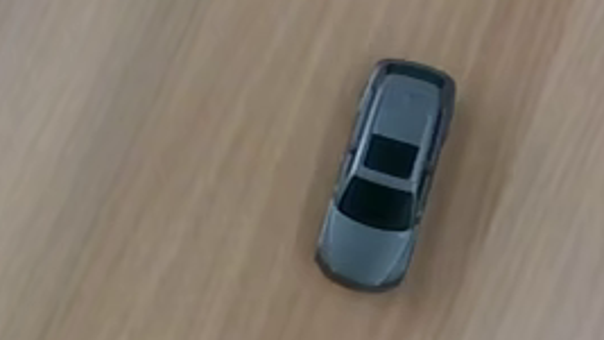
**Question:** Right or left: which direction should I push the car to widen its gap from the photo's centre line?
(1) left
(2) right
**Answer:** (2) right

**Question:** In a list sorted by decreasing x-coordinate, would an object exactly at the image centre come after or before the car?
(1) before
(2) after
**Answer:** (2) after

